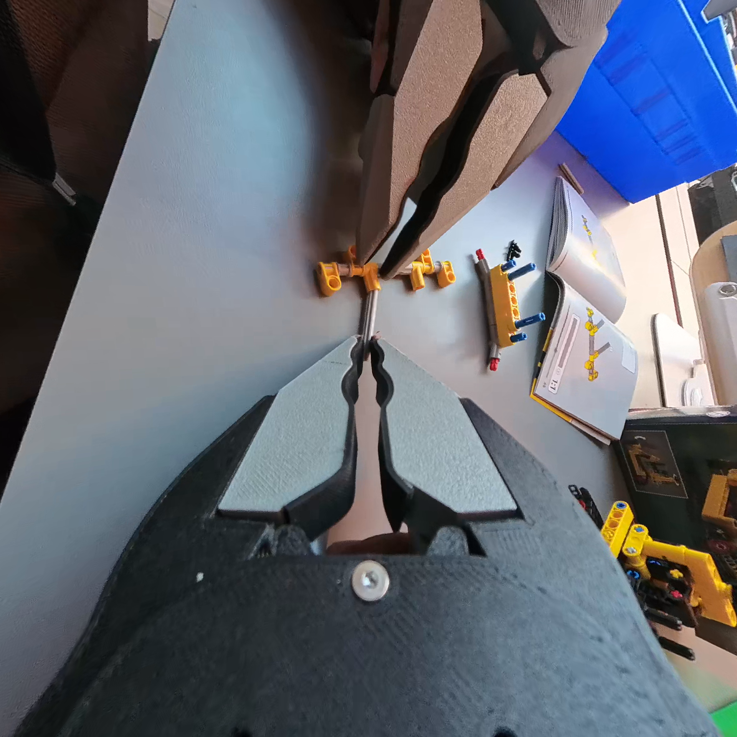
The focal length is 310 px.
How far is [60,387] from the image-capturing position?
0.097 metres

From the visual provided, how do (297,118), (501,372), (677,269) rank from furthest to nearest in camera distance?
(677,269), (501,372), (297,118)

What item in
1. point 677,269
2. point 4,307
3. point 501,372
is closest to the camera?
point 4,307

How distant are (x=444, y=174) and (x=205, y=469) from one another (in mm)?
152

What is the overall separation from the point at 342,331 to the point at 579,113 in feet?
1.150

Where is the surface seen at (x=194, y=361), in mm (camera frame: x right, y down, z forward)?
(-66, -3, 118)

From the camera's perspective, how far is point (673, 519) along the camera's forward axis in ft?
0.796

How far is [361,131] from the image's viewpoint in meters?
0.183

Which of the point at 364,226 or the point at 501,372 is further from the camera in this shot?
the point at 501,372

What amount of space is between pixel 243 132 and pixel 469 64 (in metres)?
0.101

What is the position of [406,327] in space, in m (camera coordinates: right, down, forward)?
(0.021, -0.023, 0.174)

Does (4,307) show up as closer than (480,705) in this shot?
No

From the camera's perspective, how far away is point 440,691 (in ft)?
0.129

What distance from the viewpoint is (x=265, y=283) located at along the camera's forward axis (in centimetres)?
13.7

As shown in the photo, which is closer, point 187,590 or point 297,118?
point 187,590

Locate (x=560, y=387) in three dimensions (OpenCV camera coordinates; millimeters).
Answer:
(143, 15, 231)

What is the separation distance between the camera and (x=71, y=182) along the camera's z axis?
119 millimetres

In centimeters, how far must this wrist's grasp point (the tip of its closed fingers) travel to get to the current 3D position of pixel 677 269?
56.5

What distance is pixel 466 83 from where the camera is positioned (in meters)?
0.121

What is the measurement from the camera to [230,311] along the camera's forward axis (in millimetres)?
127

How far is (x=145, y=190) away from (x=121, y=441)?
0.095m

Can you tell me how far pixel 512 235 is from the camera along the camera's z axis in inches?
9.74

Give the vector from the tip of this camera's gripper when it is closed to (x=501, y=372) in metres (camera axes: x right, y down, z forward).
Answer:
(0.090, 0.017, 0.056)

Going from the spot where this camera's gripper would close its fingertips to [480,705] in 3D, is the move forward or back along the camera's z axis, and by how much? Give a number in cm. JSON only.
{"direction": "back", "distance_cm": 11.4}

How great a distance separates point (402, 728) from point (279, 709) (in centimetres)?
1.5

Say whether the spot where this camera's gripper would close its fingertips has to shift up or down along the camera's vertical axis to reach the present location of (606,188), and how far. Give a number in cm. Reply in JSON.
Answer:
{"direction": "up", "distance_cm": 20.2}

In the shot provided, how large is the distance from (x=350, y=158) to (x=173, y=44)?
0.088 meters
